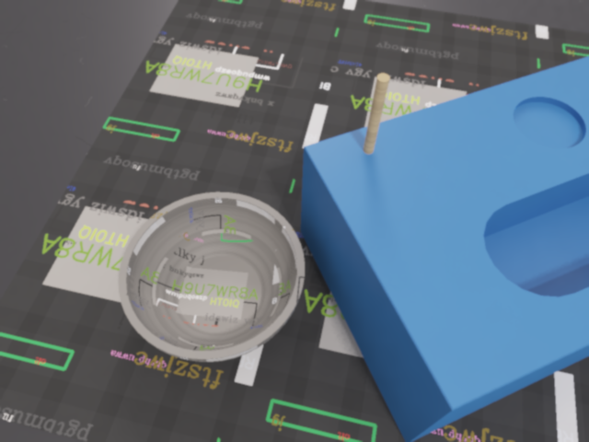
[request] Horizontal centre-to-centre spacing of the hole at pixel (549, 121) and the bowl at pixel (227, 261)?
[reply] 18 centimetres
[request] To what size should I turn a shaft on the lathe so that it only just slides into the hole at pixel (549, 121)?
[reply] 4 centimetres
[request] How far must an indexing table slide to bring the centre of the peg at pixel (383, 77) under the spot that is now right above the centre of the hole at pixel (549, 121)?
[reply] 9 centimetres
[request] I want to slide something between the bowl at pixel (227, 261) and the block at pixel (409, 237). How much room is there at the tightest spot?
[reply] 1 centimetre
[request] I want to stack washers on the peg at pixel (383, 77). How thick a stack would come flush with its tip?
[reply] 4 centimetres
